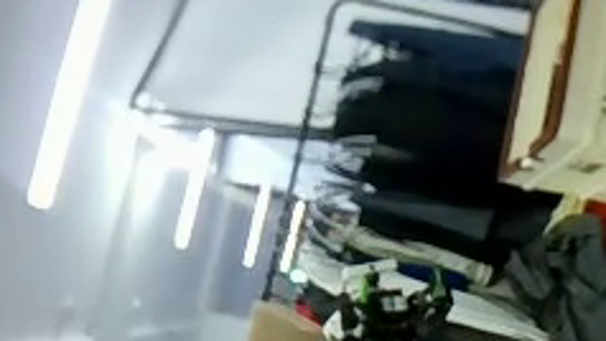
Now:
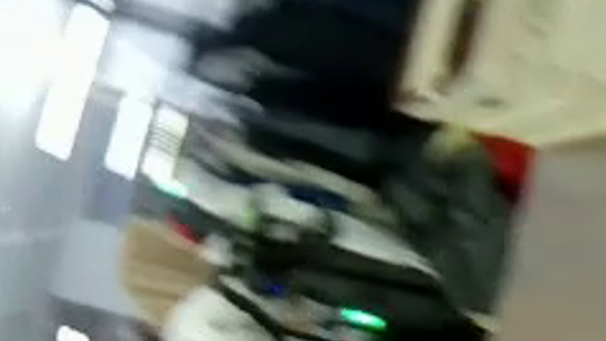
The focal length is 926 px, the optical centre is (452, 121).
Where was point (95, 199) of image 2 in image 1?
[226, 292]
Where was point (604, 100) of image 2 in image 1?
out of view
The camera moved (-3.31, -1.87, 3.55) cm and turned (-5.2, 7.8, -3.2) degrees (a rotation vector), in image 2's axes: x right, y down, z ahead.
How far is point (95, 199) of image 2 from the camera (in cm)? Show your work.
Match in image 1: (226, 292)
Lens distortion: too large to triangulate
Depth: about 430.4 cm
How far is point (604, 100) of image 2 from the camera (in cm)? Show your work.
Match in image 1: out of view, so can't triangulate
Depth: about 88.3 cm
